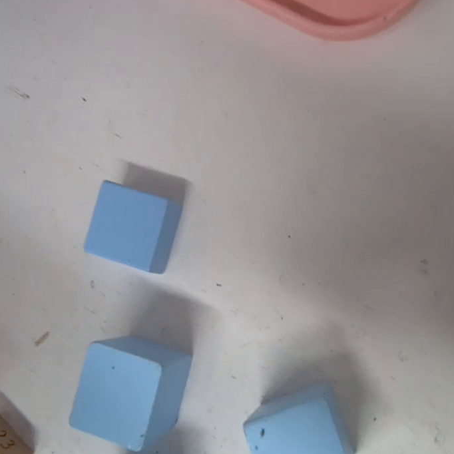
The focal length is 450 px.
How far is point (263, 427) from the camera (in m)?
0.151
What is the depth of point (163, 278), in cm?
19.1
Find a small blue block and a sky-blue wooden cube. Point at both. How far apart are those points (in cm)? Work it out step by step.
Small blue block: pixel (133, 382), depth ≈ 15.9 cm
Sky-blue wooden cube: pixel (133, 218), depth ≈ 17.9 cm
Difference across the image ≈ 5.6 cm
Depth difference = 17.9 - 15.9 = 2.0 cm
Straight-line distance = √(difference across the image² + depth difference²) = √(5.6² + 2.0²) = 5.9 cm
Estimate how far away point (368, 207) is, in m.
0.181
